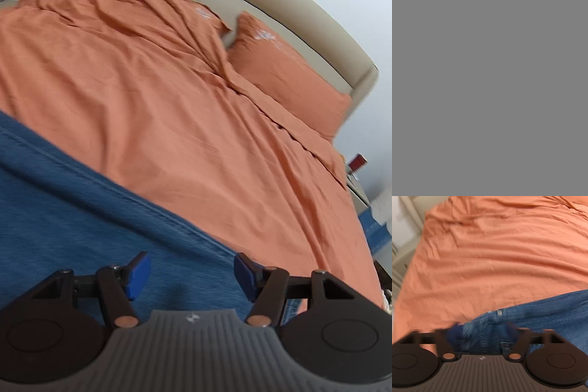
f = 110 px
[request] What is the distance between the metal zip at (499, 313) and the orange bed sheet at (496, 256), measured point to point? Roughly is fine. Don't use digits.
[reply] Seventeen centimetres
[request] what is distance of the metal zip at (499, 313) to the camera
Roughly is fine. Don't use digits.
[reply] Twenty-one centimetres
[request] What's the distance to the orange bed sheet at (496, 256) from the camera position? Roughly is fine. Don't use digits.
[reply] Thirty-one centimetres
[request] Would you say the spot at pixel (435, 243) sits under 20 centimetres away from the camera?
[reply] No
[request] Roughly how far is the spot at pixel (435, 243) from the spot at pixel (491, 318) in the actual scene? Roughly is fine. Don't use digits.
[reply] Fifty centimetres
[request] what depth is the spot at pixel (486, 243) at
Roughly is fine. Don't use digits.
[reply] Thirty-six centimetres
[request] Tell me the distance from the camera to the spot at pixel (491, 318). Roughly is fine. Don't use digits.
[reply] Twenty-one centimetres
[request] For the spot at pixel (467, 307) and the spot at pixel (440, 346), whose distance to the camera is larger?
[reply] The spot at pixel (467, 307)
